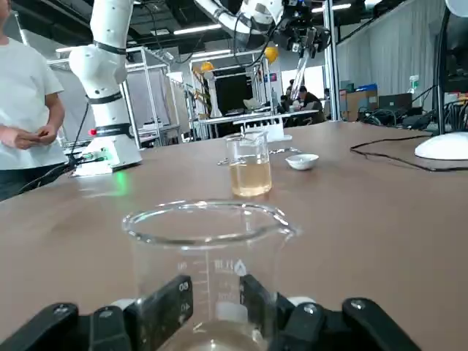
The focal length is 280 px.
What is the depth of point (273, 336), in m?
0.08
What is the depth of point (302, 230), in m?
0.32
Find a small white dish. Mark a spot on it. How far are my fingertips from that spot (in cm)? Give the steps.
Where the fingertips would meet: pixel (219, 276), depth ≈ 15.6 cm
Small white dish: pixel (303, 161), depth ≈ 58.6 cm
Ahead = object depth − fingertip depth = 58.6 − 15.6 = 43.0 cm
Right of the fingertips ≈ 14.9 cm
Down from the fingertips ≈ -8.7 cm
Total distance = √(ahead² + right² + down²) = √(43.0² + 14.9² + (-8.7)²) = 46.3 cm
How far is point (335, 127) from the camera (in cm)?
130.1
